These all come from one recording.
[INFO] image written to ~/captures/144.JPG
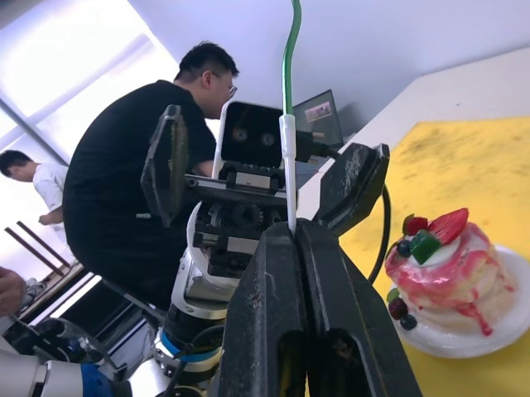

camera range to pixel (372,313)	6 centimetres.
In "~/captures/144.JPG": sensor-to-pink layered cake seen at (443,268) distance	23 centimetres.
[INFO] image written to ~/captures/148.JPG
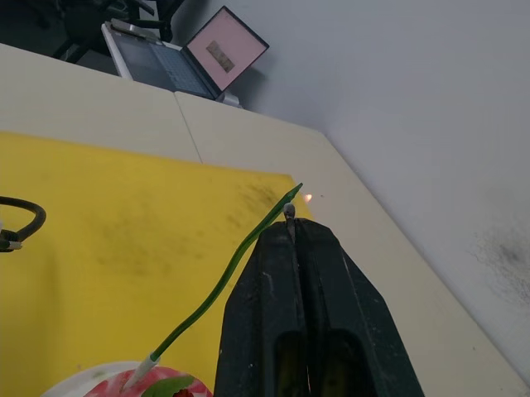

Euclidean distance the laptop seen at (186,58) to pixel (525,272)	105 centimetres.
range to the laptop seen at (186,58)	107 centimetres.
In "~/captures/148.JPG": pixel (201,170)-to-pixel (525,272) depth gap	7 centimetres.
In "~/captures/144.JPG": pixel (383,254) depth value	28 centimetres.
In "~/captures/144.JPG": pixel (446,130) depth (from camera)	53 centimetres.
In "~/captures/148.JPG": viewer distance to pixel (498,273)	51 centimetres.
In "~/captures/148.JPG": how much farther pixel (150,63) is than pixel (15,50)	50 centimetres.
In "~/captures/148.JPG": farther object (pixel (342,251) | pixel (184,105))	Pixel (184,105).
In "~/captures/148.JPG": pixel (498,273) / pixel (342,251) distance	58 centimetres.
